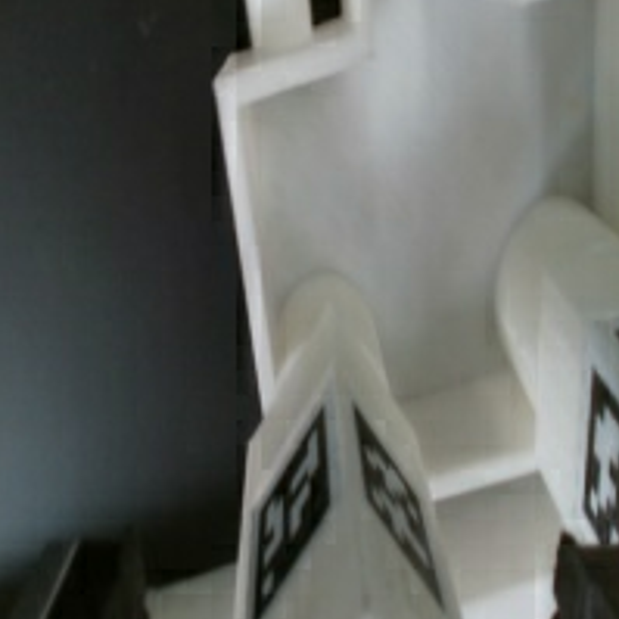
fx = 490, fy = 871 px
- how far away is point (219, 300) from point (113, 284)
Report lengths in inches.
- 1.2 inches.
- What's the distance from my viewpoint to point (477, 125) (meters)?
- 0.139 meters.
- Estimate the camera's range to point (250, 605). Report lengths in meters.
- 0.089 meters.
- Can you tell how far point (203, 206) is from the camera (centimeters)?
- 14.2 centimeters.
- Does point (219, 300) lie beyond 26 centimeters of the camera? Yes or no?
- No.
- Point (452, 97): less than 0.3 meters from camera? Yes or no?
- Yes.
